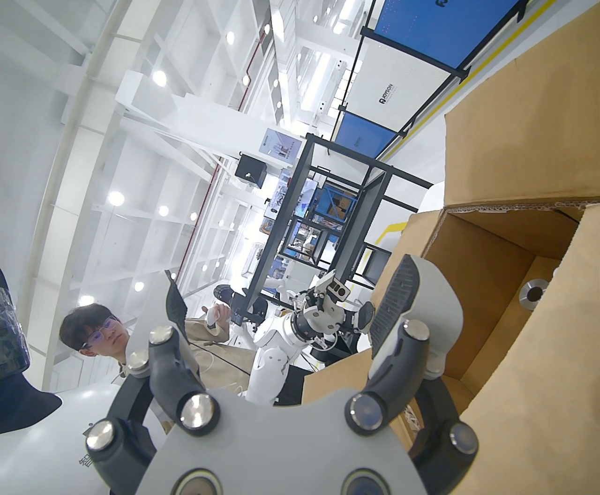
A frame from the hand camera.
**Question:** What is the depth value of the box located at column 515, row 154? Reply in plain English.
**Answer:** 178 mm, roughly.

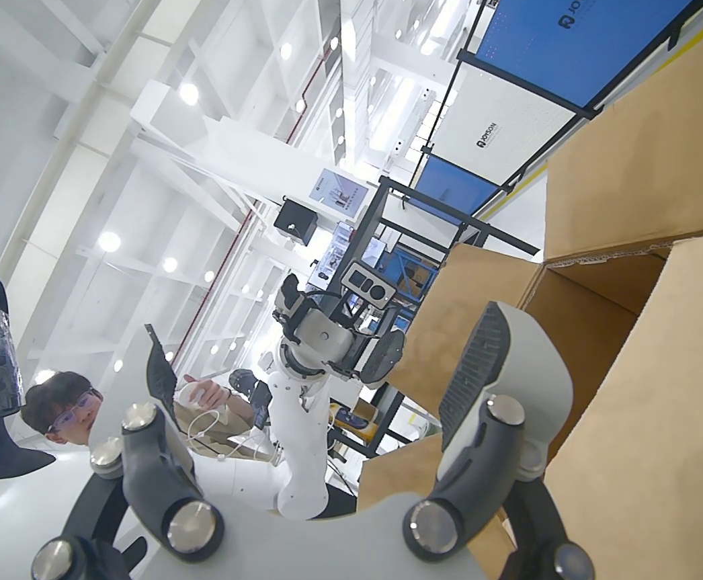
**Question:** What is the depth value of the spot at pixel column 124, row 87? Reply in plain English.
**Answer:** 3150 mm, roughly.

